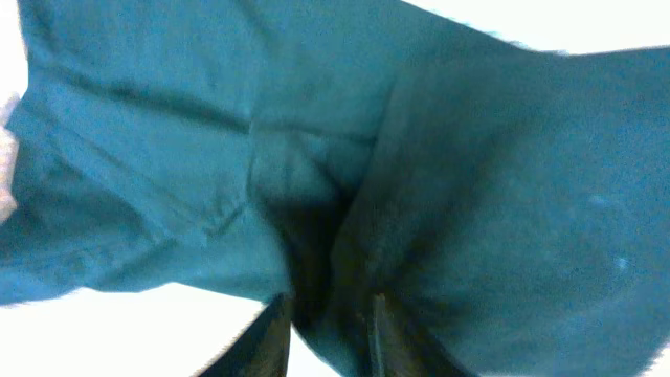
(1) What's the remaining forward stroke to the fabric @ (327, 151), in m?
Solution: Roughly 0.111 metres ahead of the tips.
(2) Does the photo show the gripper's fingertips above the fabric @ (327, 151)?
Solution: No.
